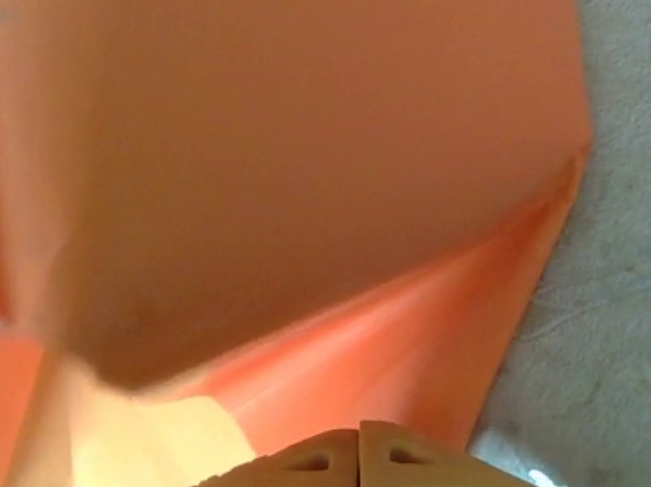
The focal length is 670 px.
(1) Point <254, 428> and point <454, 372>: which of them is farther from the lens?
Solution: Point <254, 428>, I'd say.
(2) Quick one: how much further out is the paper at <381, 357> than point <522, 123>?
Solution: Around 23 millimetres deeper.
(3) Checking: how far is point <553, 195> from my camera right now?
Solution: Depth: 85 millimetres.
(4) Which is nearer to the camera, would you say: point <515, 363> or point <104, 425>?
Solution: The closer one is point <515, 363>.
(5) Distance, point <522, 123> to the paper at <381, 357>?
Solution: About 42 millimetres, straight-line.
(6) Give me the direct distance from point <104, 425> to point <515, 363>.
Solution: Best guess: 117 millimetres.
